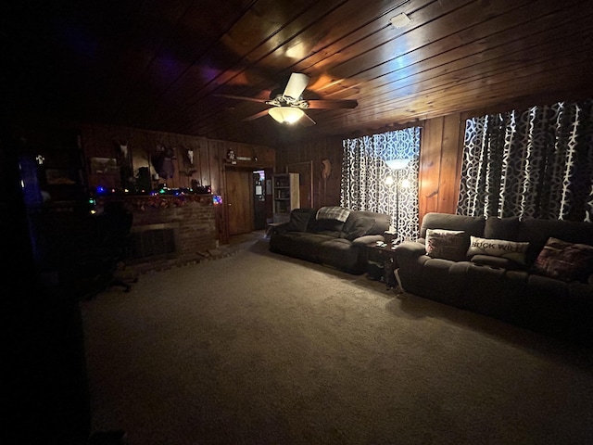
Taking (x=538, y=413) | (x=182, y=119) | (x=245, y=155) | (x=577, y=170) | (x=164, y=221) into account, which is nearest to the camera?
(x=538, y=413)

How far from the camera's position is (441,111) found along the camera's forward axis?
3.48m

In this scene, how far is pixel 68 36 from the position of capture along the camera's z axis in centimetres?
169

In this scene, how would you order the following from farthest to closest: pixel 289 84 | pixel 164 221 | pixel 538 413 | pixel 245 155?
pixel 245 155 > pixel 164 221 > pixel 289 84 > pixel 538 413

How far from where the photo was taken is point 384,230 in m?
4.21

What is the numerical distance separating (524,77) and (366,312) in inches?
108

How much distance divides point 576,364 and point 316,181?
4511 mm

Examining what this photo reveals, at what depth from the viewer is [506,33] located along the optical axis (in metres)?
1.67

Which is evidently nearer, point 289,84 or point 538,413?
point 538,413

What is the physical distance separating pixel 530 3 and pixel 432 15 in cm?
51

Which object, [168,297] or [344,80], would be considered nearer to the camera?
[344,80]

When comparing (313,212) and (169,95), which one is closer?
(169,95)

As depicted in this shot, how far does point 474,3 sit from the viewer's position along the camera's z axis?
139cm

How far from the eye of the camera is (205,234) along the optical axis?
4.94m

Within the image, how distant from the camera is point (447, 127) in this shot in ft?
12.0

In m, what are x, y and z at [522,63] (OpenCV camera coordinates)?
(1.90, -1.34, 2.10)

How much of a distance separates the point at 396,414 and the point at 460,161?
339cm

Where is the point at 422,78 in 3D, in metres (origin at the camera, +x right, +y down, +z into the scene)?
(1.20, -1.38, 2.40)

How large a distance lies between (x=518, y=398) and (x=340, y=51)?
2.58m

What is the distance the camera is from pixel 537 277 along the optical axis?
2229 mm

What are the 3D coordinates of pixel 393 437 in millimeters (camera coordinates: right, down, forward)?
(504, 1116, 1302)

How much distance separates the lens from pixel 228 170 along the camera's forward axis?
6.14m

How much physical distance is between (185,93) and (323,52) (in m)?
1.65
